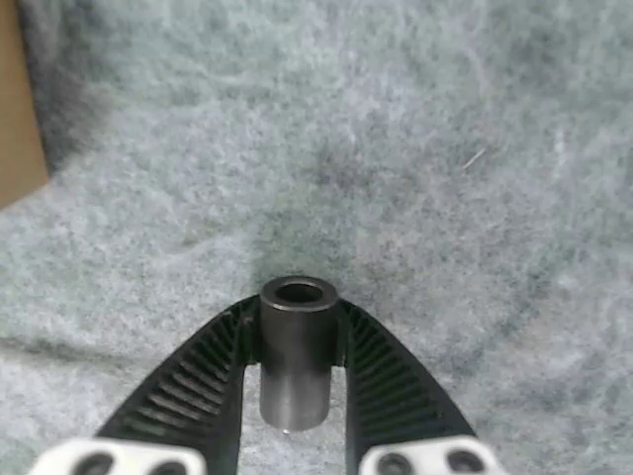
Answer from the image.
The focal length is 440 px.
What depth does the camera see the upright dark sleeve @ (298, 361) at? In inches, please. 4.2in from the camera.
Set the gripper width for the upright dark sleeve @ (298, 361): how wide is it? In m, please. roughly 0.019m
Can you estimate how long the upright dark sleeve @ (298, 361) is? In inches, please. I'd put the upright dark sleeve @ (298, 361) at 1.5in.
